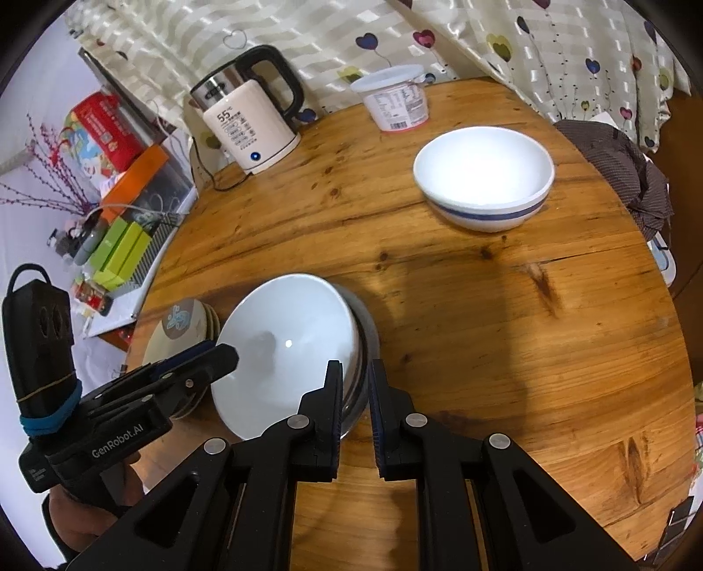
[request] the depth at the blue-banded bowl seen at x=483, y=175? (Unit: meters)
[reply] 0.201
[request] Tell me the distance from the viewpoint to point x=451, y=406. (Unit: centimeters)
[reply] 15.5
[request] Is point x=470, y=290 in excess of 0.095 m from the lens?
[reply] Yes
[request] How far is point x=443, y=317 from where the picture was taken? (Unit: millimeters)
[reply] 188
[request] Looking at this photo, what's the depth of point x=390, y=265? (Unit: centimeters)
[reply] 23.2
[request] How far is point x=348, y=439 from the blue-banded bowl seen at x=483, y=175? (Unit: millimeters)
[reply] 241
